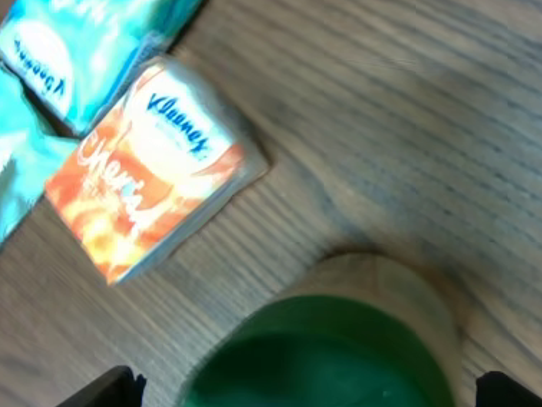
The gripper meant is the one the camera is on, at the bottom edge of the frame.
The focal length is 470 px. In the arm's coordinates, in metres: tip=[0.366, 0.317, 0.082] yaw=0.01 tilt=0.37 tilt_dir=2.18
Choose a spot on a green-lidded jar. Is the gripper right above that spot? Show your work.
Green-lidded jar: pixel (316, 404)
Where the gripper would land: (318, 393)
Offset right in the image ≈ 0.001 m
Offset up in the image ≈ 0.002 m
Image right, in the arm's axes = (cos(yaw), sin(yaw)) = (cos(0.01), sin(0.01)) = (1.000, 0.010)
Image up, in the arm's axes = (-sin(yaw), cos(yaw)) = (-0.010, 1.000)
Move = offset right × image right + offset up × image up = 0.001 × (1.000, 0.010) + 0.002 × (-0.010, 1.000) = (0.001, 0.002) m
Target = tip + move = (0.366, 0.317) + (0.001, 0.002) = (0.367, 0.319) m
Distance to move = √(0.001² + 0.002²) = 0.002 m
Lined up (within 0.02 m)? 0.002 < 0.02, so yes
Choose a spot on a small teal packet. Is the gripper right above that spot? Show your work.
Small teal packet: pixel (96, 17)
Where the gripper would land: (318, 393)
Offset right in the image ≈ -0.093 m
Offset up in the image ≈ 0.097 m
Image right, in the arm's axes = (cos(yaw), sin(yaw)) = (cos(0.01), sin(0.01)) = (1.000, 0.010)
Image up, in the arm's axes = (-sin(yaw), cos(yaw)) = (-0.010, 1.000)
Move = offset right × image right + offset up × image up = -0.093 × (1.000, 0.010) + 0.097 × (-0.010, 1.000) = (-0.094, 0.096) m
Target = tip + move = (0.366, 0.317) + (-0.094, 0.096) = (0.272, 0.413) m
Distance to move = √((-0.094)² + 0.096²) = 0.134 m
Lined up (within 0.02 m)? 0.134 ≥ 0.02, so no
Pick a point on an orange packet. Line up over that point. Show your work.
Orange packet: pixel (167, 159)
Where the gripper would land: (318, 393)
Offset right in the image ≈ -0.066 m
Offset up in the image ≈ 0.048 m
Image right, in the arm's axes = (cos(yaw), sin(yaw)) = (cos(0.01), sin(0.01)) = (1.000, 0.010)
Image up, in the arm's axes = (-sin(yaw), cos(yaw)) = (-0.010, 1.000)
Move = offset right × image right + offset up × image up = -0.066 × (1.000, 0.010) + 0.048 × (-0.010, 1.000) = (-0.066, 0.047) m
Target = tip + move = (0.366, 0.317) + (-0.066, 0.047) = (0.300, 0.364) m
Distance to move = √((-0.066)² + 0.047²) = 0.081 m
Lined up before moving (within 0.02 m)? 0.081 ≥ 0.02, so no
